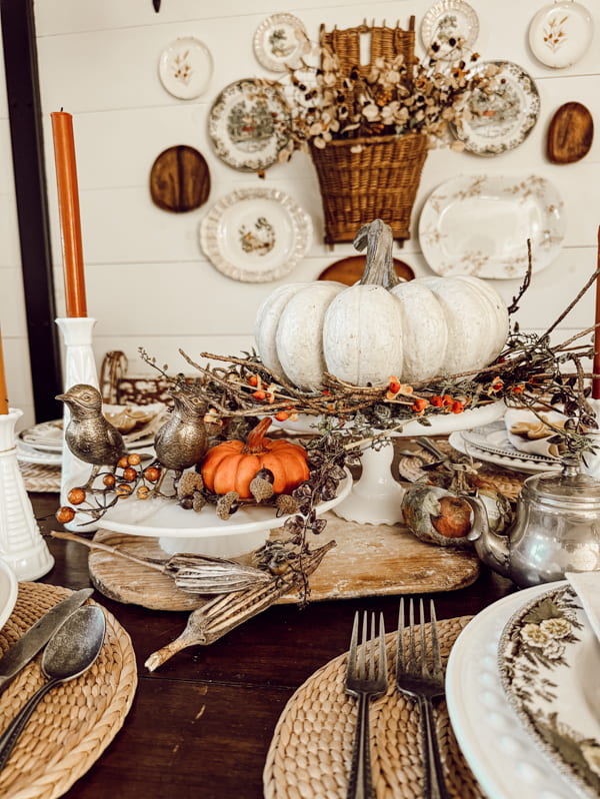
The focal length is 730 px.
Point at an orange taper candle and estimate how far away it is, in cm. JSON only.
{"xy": [68, 213], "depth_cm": 76.4}
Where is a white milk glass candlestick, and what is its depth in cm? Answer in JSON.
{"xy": [74, 377], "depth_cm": 78.2}
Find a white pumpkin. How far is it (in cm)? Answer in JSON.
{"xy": [379, 324], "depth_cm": 74.2}
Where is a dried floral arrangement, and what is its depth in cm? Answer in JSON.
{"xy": [381, 99], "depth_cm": 154.4}
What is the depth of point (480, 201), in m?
1.86
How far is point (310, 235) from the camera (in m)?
1.93
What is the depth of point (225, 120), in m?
1.93
